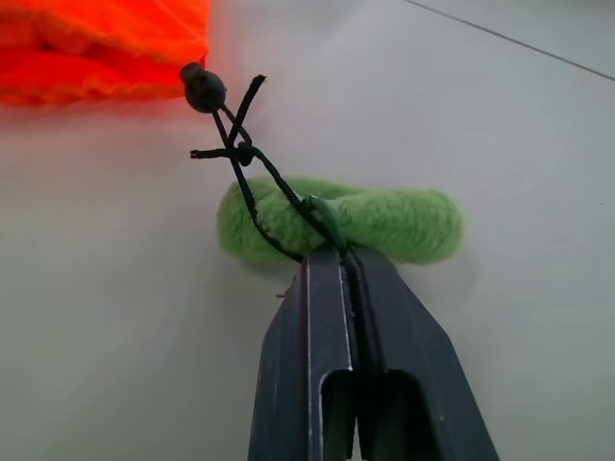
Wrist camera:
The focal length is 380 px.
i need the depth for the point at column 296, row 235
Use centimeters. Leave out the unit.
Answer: 10.2
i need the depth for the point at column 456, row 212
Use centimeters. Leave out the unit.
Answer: 11.0
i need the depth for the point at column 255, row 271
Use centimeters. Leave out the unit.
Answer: 12.2
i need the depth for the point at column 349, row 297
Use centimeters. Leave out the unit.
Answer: 7.3
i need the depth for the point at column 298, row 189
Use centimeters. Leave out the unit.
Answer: 11.2
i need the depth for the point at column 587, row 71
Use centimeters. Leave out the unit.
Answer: 22.0
